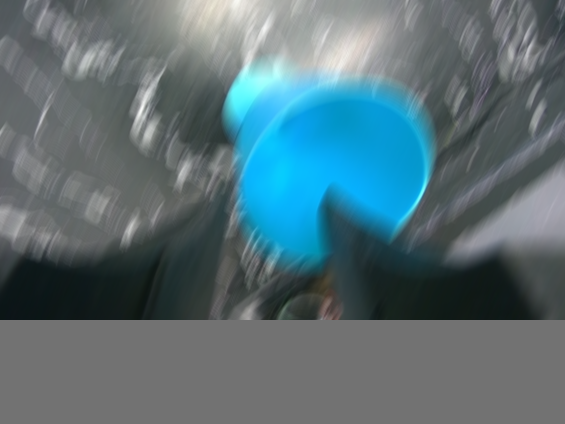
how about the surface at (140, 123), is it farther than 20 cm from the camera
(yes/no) yes
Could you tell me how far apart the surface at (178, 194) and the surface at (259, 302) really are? roughly 17.0 cm
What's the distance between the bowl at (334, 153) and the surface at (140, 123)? roughly 17.6 cm
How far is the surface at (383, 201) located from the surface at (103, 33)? roughly 23.9 cm
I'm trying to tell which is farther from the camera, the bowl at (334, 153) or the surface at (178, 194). the surface at (178, 194)
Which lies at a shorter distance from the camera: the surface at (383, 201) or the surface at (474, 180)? the surface at (383, 201)
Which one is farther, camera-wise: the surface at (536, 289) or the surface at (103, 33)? the surface at (103, 33)
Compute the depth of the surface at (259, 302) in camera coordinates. roughly 34.6 cm
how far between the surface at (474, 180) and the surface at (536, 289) roughly 38.5 cm
